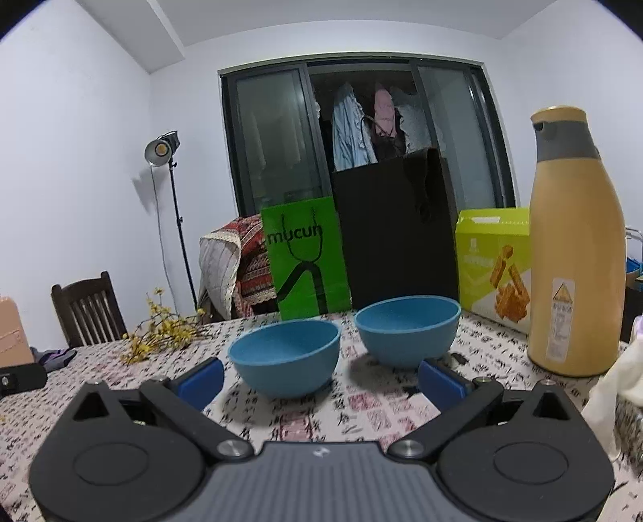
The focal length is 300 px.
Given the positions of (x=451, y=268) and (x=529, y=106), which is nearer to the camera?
(x=451, y=268)

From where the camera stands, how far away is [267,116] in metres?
1.98

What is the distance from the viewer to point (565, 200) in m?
0.23

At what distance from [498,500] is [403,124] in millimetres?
3242

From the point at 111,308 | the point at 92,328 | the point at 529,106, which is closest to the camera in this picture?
the point at 92,328

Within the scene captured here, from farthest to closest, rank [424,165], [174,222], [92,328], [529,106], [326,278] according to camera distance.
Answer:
1. [529,106]
2. [174,222]
3. [92,328]
4. [326,278]
5. [424,165]

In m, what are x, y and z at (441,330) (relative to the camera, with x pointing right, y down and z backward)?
(0.140, 0.047, -0.331)

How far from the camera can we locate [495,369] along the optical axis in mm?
327

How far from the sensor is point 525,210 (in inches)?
14.31

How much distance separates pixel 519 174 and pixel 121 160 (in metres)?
3.10

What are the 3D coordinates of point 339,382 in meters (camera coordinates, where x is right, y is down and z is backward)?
(0.023, 0.123, -0.388)

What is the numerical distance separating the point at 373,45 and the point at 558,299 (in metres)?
2.57

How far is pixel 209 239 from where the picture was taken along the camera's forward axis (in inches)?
50.63

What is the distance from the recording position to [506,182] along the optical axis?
2.20 meters

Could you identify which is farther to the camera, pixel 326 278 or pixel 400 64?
pixel 400 64

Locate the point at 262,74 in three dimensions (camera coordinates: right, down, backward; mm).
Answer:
(-476, -1707, -1880)

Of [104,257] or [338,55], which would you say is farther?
[338,55]

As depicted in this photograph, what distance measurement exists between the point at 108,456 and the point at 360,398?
32.5 centimetres

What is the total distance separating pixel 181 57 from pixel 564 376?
2.81 meters

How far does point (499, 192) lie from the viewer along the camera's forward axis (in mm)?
2235

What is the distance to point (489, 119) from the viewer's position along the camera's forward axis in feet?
6.86

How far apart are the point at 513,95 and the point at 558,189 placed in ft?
9.59

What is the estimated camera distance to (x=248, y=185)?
204.3 cm
